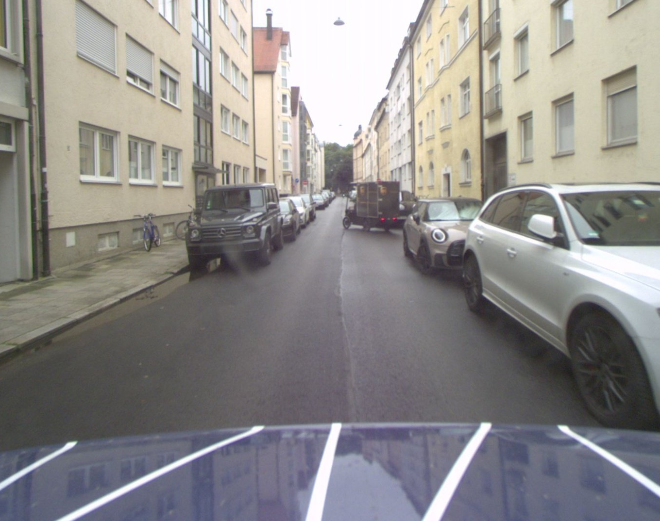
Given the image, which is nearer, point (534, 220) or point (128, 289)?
point (534, 220)

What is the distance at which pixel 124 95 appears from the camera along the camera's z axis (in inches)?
447

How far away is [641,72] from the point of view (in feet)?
26.3

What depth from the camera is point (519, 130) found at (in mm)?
14065

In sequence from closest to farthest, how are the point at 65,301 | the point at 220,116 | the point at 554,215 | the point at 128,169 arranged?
1. the point at 554,215
2. the point at 65,301
3. the point at 128,169
4. the point at 220,116

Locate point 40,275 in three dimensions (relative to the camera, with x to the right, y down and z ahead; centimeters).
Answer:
(-544, 25, 852)

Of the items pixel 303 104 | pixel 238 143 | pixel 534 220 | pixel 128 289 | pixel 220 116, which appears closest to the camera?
pixel 534 220

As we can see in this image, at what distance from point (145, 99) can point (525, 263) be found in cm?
1216

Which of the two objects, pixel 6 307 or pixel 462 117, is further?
pixel 462 117

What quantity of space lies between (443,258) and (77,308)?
19.6 feet

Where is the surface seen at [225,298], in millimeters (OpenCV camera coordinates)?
(-1774, 614, 7691)

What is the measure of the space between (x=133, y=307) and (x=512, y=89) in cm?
1334

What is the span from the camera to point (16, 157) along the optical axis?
25.1 feet

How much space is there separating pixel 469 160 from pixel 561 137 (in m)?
9.50

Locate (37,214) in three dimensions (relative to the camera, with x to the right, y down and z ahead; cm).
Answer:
(-546, -89, 833)

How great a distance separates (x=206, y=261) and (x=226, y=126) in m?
14.6

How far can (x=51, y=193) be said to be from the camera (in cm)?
874

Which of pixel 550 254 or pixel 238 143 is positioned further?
pixel 238 143

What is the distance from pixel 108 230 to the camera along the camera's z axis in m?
10.9

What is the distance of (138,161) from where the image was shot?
12530mm

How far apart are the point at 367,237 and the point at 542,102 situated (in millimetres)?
7117

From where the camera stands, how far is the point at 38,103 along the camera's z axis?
8075 millimetres

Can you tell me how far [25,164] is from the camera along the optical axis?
25.5 feet
